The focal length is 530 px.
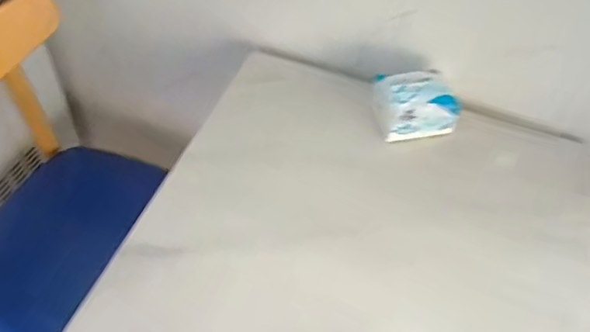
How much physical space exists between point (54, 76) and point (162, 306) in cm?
71.8

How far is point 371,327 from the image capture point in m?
0.674

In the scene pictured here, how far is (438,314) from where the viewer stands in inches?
28.55

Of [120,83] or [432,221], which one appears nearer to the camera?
[432,221]

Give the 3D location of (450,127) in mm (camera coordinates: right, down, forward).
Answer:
(240, -59, 817)

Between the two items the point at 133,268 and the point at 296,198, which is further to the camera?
the point at 296,198

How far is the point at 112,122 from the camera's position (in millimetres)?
1356

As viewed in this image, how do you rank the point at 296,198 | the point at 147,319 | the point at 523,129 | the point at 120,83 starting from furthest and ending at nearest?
the point at 120,83, the point at 523,129, the point at 296,198, the point at 147,319

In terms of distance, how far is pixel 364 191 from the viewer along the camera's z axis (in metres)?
0.871

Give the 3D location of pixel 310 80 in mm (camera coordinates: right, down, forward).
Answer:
(29, -155, 957)

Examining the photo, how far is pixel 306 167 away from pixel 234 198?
0.469 ft

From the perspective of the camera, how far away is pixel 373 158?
913 millimetres

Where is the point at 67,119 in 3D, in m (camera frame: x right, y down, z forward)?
(-0.540, -0.110, 1.259)

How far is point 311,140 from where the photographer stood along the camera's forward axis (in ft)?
2.878

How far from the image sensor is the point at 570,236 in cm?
77.6

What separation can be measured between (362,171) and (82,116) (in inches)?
30.79

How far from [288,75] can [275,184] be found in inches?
8.98

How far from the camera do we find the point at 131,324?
0.647 meters

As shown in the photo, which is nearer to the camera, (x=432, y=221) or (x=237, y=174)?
(x=237, y=174)

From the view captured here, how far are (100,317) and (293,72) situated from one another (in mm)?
524

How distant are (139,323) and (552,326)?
1.690ft

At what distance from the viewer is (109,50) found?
124.1 centimetres

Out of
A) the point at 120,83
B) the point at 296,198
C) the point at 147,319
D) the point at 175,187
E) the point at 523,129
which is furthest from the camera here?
the point at 120,83
